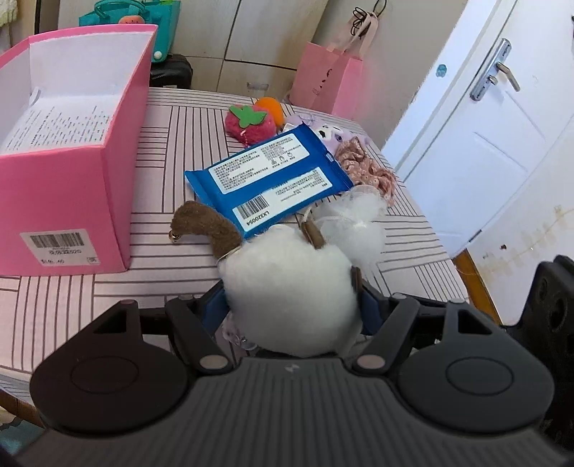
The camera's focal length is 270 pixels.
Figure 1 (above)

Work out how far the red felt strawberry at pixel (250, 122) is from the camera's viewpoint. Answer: 29.5 cm
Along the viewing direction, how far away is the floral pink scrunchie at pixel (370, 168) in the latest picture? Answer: 33.1 cm
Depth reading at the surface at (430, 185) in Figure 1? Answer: 81.7 cm
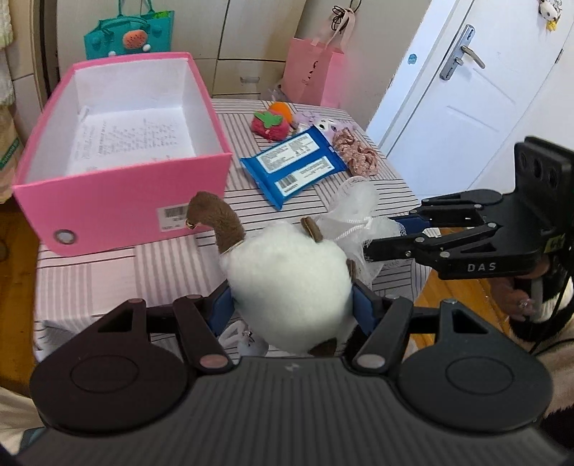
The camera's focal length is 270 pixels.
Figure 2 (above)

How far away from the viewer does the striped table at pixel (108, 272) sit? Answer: 22.4 cm
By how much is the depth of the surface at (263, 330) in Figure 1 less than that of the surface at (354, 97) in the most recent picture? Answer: 68.7 cm
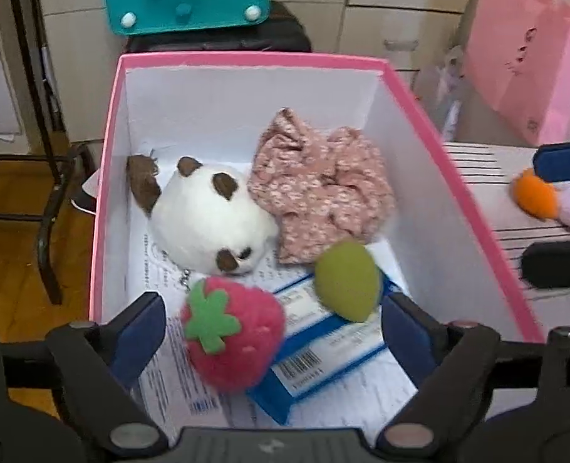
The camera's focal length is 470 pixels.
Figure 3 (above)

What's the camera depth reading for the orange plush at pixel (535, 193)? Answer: 40.1 cm
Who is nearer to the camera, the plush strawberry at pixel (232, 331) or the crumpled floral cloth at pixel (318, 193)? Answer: the plush strawberry
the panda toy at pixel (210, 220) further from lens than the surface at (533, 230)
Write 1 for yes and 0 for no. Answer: 0
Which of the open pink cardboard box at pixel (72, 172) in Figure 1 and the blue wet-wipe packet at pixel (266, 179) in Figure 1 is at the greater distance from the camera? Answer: the blue wet-wipe packet
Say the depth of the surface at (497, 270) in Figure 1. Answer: 114.1 cm
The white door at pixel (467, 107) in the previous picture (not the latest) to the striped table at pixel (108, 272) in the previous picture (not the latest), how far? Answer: 115.6 cm
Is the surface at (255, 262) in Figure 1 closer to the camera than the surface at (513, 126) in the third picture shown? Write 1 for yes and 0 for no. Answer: 1
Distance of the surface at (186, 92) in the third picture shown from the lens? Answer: 33.0 cm
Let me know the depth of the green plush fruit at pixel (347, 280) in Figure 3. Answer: 28.8 cm
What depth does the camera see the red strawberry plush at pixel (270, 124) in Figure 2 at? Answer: 41.7 cm
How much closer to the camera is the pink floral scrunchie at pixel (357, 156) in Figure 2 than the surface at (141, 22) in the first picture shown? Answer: 8.0 cm
